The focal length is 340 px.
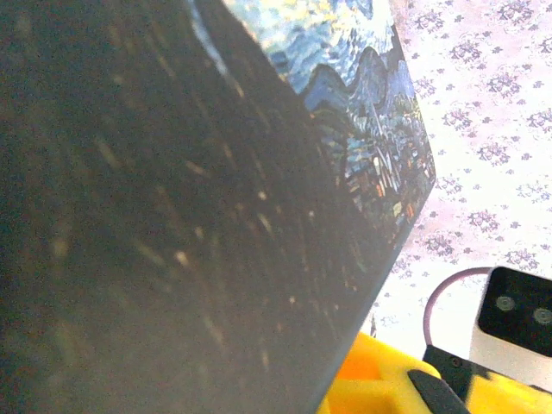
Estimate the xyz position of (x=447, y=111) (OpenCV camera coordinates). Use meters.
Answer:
(0.304, -0.174, 0.611)

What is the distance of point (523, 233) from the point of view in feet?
1.87

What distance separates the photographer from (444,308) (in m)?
0.64

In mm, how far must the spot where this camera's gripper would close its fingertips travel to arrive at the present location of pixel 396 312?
655

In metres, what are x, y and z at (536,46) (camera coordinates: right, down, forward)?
(0.415, -0.261, 0.542)

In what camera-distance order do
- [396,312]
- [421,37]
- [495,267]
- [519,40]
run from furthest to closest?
1. [396,312]
2. [421,37]
3. [519,40]
4. [495,267]

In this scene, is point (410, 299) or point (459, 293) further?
point (410, 299)

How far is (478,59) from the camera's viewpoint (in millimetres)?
581

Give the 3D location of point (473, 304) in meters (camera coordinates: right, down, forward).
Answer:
(0.352, 0.176, 0.613)

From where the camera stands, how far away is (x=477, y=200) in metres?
0.60

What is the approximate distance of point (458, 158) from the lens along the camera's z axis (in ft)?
2.00

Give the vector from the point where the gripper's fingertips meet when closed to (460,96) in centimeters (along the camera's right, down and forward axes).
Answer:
(32.0, -23.4, 50.6)

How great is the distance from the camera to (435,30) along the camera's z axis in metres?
0.61

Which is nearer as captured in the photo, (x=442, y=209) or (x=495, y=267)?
(x=495, y=267)

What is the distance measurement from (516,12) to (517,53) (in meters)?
0.07

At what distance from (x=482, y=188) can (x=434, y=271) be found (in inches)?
6.87

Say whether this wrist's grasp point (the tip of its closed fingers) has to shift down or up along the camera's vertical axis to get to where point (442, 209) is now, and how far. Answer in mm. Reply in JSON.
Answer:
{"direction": "up", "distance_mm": 32}

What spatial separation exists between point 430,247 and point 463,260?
0.06 metres

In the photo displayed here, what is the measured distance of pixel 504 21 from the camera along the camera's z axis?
56.0cm

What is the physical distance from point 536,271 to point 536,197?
124 millimetres

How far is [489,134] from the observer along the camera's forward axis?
58.3 cm

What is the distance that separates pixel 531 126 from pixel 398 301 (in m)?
0.39

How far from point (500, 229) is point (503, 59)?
0.29 metres

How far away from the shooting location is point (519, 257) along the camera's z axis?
0.57 meters

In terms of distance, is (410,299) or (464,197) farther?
(410,299)

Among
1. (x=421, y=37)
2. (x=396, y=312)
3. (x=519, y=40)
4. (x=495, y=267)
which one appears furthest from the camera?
(x=396, y=312)
